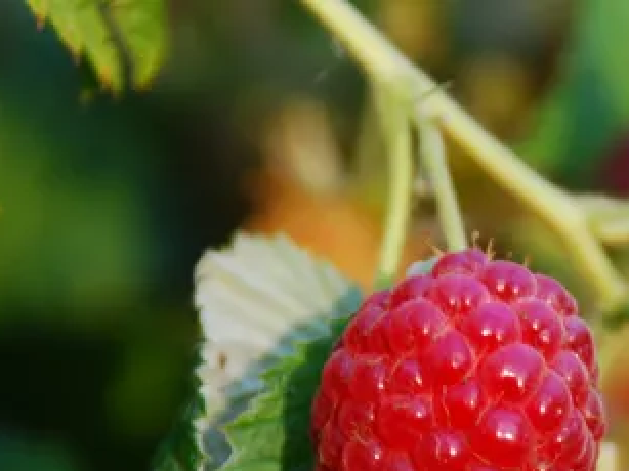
- Which is closer to the camera if you compare the raspberry seen at 459,418 and the berry stem seen at 396,181? Format: JSON
- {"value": "raspberry"}
- How far is the pale green leaf seen at 191,461 from where the picture was taken in inches? Format: JSON
- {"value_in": 6.5}
- How far from the raspberry seen at 459,418 is the berry stem seen at 396,181 in inches? Format: JSON
- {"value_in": 1.2}
